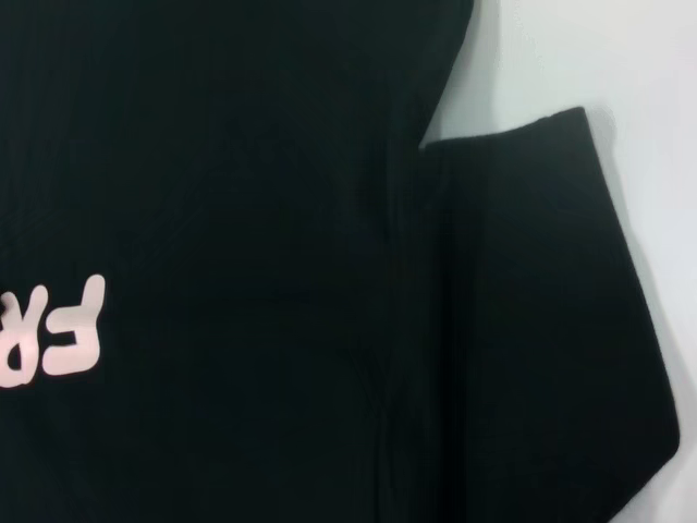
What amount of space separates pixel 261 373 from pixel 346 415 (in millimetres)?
42

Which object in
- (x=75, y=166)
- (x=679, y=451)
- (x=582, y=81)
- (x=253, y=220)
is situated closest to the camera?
(x=679, y=451)

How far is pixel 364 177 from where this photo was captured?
27.2 cm

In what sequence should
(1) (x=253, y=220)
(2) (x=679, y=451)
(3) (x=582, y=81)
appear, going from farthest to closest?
1. (1) (x=253, y=220)
2. (3) (x=582, y=81)
3. (2) (x=679, y=451)

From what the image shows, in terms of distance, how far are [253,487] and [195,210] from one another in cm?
12.7

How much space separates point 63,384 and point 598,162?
249mm

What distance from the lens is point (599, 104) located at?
23.9cm

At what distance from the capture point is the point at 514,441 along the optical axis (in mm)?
216

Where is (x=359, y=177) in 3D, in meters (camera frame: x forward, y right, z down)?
(0.273, 0.002, -0.035)

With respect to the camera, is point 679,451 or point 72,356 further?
point 72,356

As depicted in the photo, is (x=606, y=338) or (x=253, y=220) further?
(x=253, y=220)

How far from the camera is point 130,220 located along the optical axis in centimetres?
32.1

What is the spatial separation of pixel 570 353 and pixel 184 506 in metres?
0.159

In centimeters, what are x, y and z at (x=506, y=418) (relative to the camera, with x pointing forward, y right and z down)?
(21.9, 5.0, 5.2)

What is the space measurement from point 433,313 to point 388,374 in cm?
2.8

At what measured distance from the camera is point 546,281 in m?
0.227

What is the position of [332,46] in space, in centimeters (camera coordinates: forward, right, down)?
(30.0, -1.0, -9.8)

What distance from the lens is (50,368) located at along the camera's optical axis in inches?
12.31

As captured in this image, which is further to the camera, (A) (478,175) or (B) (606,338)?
(A) (478,175)

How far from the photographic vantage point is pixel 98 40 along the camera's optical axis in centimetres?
37.3

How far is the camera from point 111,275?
316 millimetres

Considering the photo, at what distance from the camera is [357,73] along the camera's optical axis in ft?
0.949

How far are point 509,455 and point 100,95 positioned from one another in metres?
0.280
